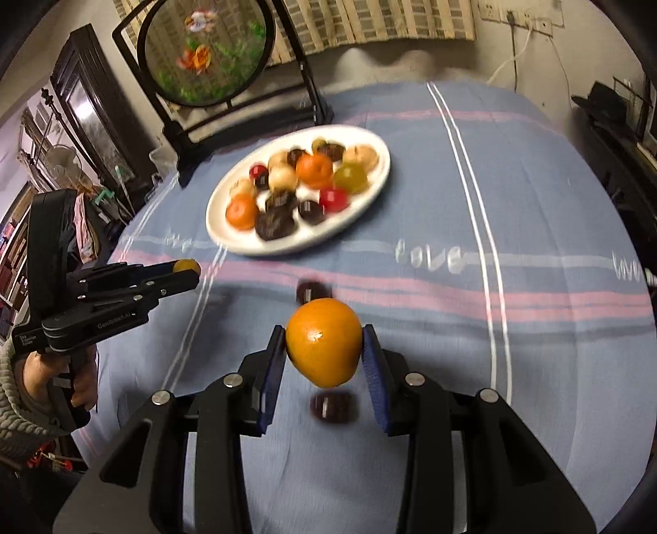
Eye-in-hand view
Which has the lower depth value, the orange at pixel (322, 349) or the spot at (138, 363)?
The orange at pixel (322, 349)
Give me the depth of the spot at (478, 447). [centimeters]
About 4.8 centimeters
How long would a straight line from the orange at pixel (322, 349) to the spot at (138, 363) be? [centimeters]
About 30.1 centimeters
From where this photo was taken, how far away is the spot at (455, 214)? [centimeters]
About 23.0 centimeters
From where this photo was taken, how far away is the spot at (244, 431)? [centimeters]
About 6.2 centimeters
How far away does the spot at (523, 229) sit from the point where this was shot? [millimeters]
About 191 millimeters
